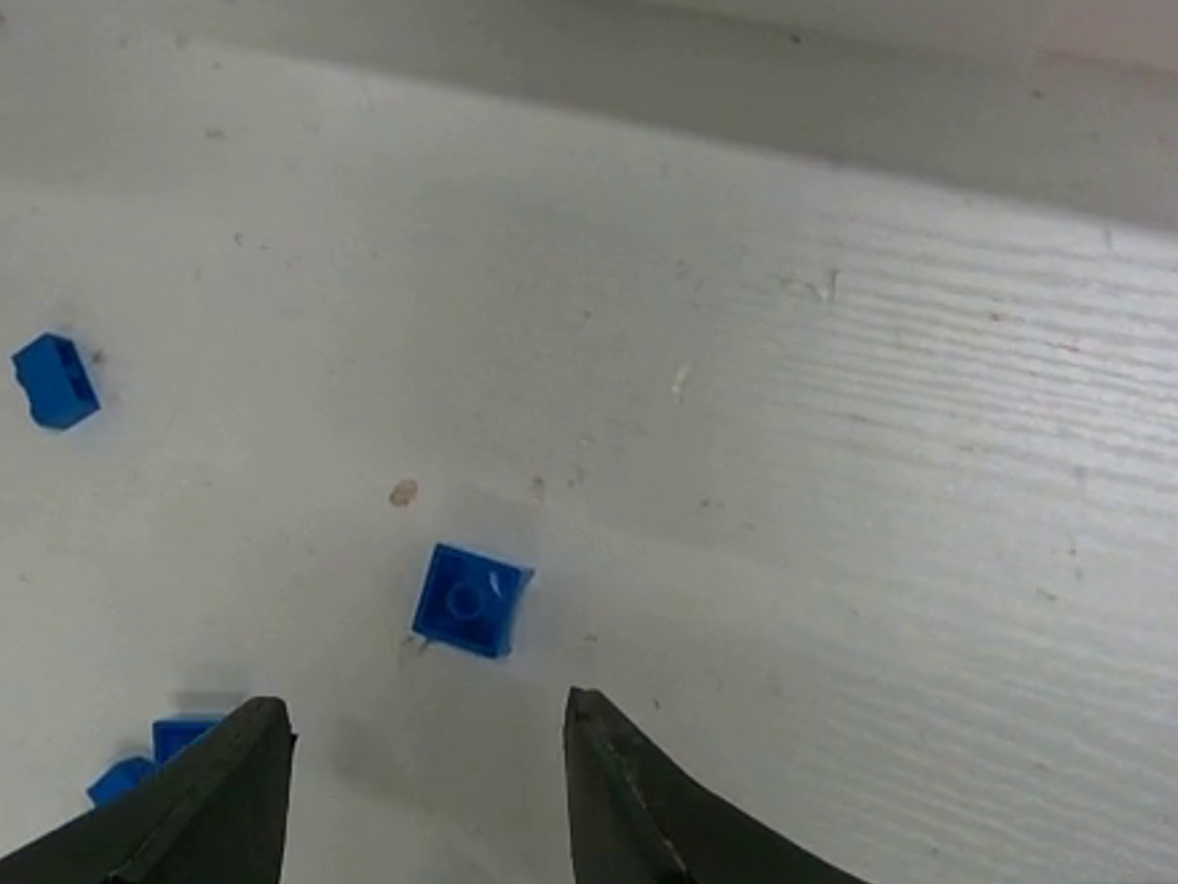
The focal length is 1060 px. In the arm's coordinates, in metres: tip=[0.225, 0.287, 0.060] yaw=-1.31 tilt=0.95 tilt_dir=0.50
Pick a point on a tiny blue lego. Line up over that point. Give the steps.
Tiny blue lego: at (467, 606)
Going straight down, the gripper lands at: (502, 698)
Offset right in the picture ≈ -0.003 m
Offset up in the picture ≈ 0.015 m
Picture right, in the arm's axes = (cos(yaw), sin(yaw)) = (cos(-1.31), sin(-1.31)) = (0.258, -0.966)
Picture up, in the arm's axes = (-sin(yaw), cos(yaw)) = (0.966, 0.258)
Move = offset right × picture right + offset up × picture up = -0.003 × (0.258, -0.966) + 0.015 × (0.966, 0.258) = (0.014, 0.007) m
Goal = tip + move = (0.225, 0.287) + (0.014, 0.007) = (0.239, 0.294) m
Length of the move = √(0.014² + 0.007²) = 0.016 m
Lined up already (within 0.02 m)? 0.016 < 0.02, so yes
